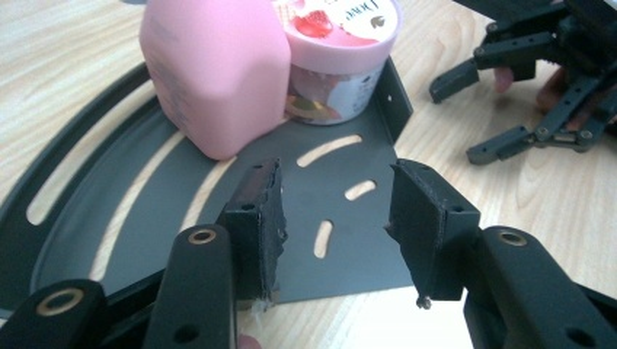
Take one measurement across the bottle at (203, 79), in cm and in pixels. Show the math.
True size ≈ 8.0 cm
Edges: (152, 79), (288, 79)
Size in the image = 288 - 152 = 136 px
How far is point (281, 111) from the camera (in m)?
0.22
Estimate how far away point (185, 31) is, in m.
0.14
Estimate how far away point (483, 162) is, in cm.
23.6
